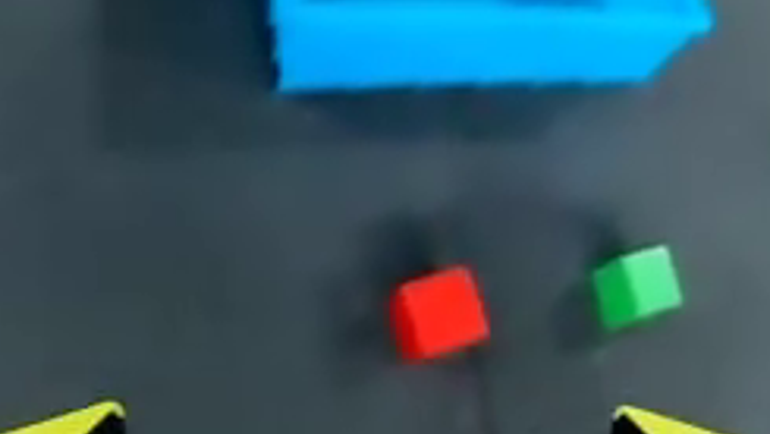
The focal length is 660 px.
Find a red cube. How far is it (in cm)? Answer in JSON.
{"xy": [441, 316], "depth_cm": 26.8}
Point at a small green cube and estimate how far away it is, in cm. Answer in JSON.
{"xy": [636, 284], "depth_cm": 29.4}
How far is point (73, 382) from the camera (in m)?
0.249
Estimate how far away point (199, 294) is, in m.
0.277
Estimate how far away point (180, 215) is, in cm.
28.9
